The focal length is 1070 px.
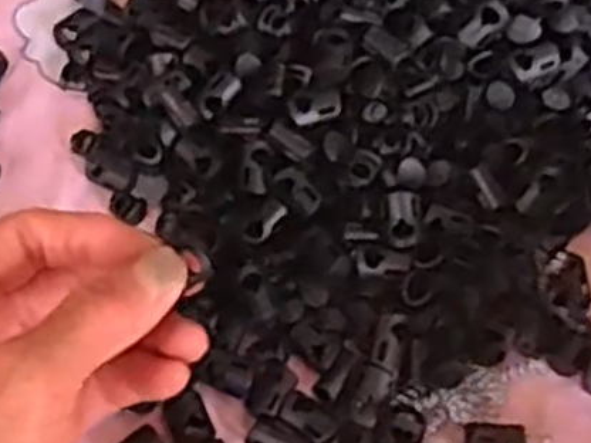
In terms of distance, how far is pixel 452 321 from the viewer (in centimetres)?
38.1

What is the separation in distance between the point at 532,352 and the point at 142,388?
0.457 ft

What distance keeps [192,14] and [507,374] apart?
184 mm

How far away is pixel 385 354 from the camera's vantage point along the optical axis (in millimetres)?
369

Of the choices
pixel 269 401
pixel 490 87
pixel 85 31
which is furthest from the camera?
pixel 85 31

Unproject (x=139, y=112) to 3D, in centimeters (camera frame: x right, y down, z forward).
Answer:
(-6.1, -4.3, 41.9)

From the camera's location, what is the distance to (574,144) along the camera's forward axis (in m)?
0.405

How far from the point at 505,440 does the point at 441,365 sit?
31 millimetres

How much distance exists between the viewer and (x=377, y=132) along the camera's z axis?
0.390m

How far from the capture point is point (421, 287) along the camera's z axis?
0.383 meters

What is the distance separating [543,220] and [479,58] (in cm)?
6.5

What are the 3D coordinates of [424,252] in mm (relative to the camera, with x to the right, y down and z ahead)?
(45, 11, 385)

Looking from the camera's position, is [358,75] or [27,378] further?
[358,75]

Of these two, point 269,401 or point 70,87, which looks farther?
point 70,87

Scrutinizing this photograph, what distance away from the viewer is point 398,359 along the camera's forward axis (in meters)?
0.371

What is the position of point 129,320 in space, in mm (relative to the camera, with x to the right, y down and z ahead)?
(-46, 27, 296)

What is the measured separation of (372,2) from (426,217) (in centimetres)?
9.3

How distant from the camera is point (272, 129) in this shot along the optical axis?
1.283ft

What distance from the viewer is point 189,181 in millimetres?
410

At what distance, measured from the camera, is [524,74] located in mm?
403

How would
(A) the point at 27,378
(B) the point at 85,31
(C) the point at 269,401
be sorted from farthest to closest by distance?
(B) the point at 85,31
(C) the point at 269,401
(A) the point at 27,378

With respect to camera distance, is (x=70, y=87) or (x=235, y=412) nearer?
(x=235, y=412)

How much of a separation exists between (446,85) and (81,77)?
15.2 cm
